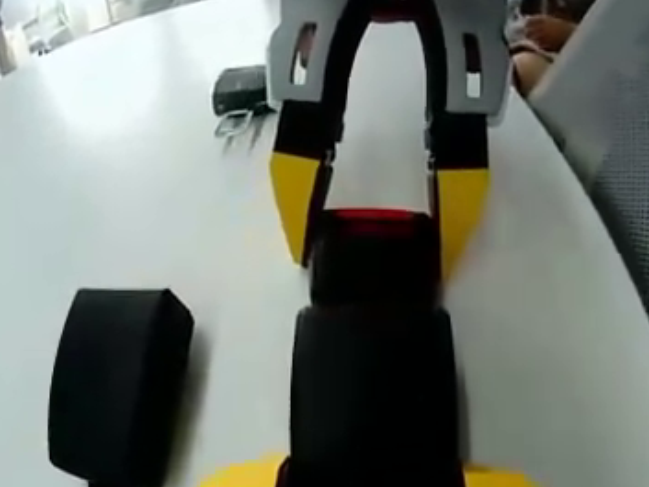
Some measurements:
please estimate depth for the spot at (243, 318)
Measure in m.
0.159m
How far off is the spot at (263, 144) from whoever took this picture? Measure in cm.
24.2cm
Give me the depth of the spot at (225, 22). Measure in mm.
460mm
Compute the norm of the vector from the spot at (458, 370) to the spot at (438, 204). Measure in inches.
2.6in
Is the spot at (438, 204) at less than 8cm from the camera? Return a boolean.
false
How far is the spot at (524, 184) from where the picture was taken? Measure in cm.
20.7cm
